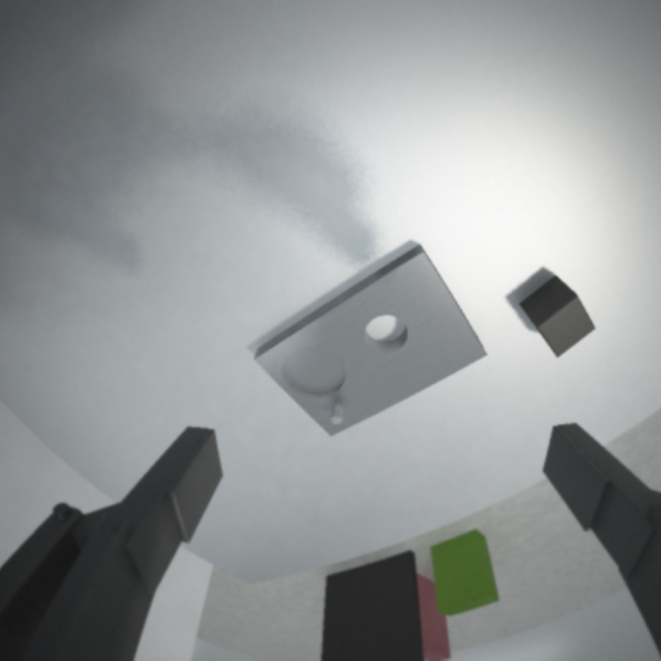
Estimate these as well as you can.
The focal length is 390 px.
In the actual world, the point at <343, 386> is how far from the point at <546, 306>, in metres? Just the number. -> 0.138
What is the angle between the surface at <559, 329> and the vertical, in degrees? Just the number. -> 90
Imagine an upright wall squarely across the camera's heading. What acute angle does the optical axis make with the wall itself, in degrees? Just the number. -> 30
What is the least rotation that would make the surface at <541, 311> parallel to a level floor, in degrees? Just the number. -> 89
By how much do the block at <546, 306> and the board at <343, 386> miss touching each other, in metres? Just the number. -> 0.034
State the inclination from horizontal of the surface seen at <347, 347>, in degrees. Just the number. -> 0
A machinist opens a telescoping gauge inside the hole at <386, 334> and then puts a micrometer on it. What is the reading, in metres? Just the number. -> 0.026
